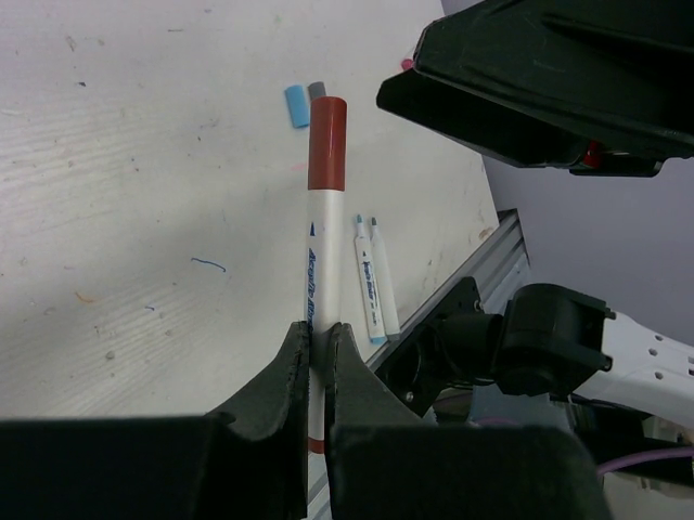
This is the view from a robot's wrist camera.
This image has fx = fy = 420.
what is distance of the spot at pixel column 615, row 72 to the camera
11.8cm.
Find the distance between the spot at pixel column 18, row 83 and the camera.
19.6cm.
Tell me whether the spot at pixel column 74, row 312 is closer to the camera than the red-capped pen at pixel column 317, row 272.
No.
I want the one farther from the camera, the spot at pixel column 376, row 320 or the spot at pixel column 495, row 278.
The spot at pixel column 495, row 278.
